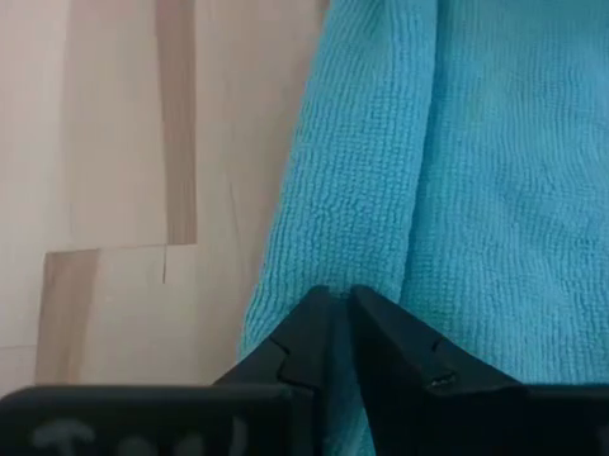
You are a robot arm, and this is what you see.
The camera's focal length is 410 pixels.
[request] What's the 3D distance point (381, 362) to point (303, 23)? (in cm)
[reply] Approx. 11.9 centimeters
[request] Could you estimate how far point (383, 208) is from the camera? (in cm)
[reply] Approx. 11.4 centimeters
[request] Camera-to-point (253, 185) range? (in cm)
[reply] Approx. 12.7 centimeters
[request] Depth reading at point (376, 343)? (in cm)
[reply] Approx. 8.4 centimeters
